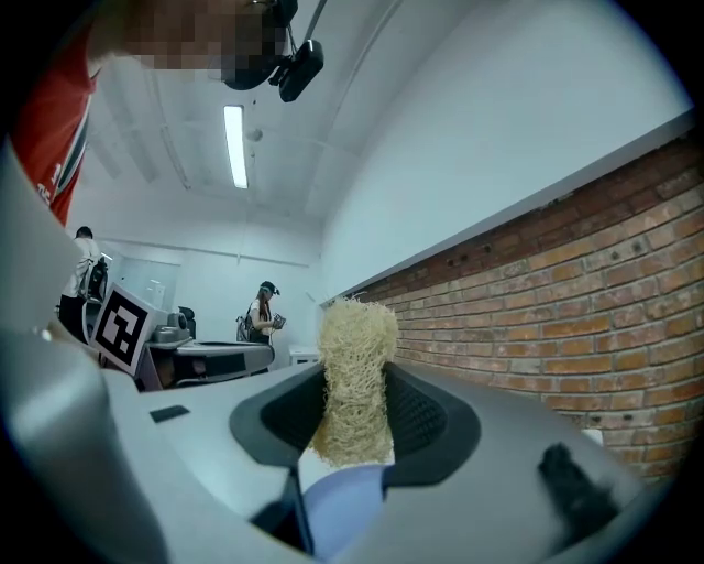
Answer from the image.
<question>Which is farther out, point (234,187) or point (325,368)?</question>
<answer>Point (234,187)</answer>
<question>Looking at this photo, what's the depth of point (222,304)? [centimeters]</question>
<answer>~228 cm</answer>
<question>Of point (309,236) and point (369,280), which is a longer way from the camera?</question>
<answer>Point (309,236)</answer>
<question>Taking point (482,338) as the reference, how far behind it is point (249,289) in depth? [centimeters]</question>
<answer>~196 cm</answer>
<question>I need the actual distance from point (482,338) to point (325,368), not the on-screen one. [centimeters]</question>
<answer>~74 cm</answer>
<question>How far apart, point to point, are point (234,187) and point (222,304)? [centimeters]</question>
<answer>~218 cm</answer>
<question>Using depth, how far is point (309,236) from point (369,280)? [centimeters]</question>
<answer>~224 cm</answer>
